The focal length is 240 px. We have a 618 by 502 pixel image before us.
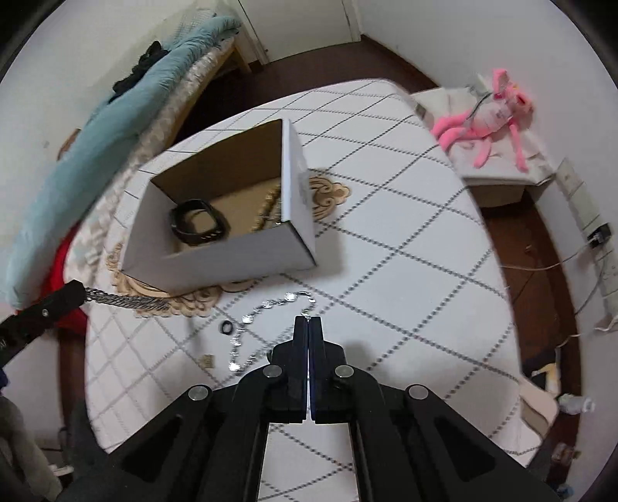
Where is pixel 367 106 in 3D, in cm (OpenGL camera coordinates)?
(8.0, 20.7, -26.1)

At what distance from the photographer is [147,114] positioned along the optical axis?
1.537ft

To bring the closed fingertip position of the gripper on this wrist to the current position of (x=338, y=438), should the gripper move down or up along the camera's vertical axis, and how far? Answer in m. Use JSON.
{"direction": "down", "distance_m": 0.090}

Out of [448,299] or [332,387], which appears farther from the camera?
[448,299]

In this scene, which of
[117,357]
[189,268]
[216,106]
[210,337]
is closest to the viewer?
[189,268]

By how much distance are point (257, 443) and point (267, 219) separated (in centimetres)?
19.6

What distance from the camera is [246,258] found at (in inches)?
6.62

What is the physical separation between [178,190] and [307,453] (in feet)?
0.950

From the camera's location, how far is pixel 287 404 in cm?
6.8

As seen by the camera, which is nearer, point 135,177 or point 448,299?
point 448,299

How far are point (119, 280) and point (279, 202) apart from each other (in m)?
0.270

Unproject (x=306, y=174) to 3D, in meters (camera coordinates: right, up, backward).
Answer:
(-0.001, 0.082, -0.211)

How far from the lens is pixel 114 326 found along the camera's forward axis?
24.1 centimetres

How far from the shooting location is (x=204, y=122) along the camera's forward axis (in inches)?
50.39

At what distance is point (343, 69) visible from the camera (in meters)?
1.128

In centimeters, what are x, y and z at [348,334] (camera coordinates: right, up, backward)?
(3.0, -5.2, -16.5)

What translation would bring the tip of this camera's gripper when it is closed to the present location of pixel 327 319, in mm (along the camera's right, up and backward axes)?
(14, -6, -45)

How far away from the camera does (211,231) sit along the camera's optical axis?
0.221 m

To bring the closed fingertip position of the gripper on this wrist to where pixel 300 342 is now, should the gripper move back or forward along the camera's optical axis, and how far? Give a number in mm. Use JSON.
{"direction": "back", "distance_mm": 28}

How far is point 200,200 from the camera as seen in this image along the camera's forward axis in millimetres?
237

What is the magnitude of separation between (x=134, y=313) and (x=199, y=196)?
169 mm

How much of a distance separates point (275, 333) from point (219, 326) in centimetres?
5.6

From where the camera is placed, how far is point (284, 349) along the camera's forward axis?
0.096 meters

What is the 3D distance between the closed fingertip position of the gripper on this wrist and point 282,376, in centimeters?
5.2

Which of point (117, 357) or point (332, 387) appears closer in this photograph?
point (332, 387)

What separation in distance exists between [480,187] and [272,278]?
0.559 meters

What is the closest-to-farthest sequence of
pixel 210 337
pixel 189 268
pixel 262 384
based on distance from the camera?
pixel 262 384, pixel 189 268, pixel 210 337
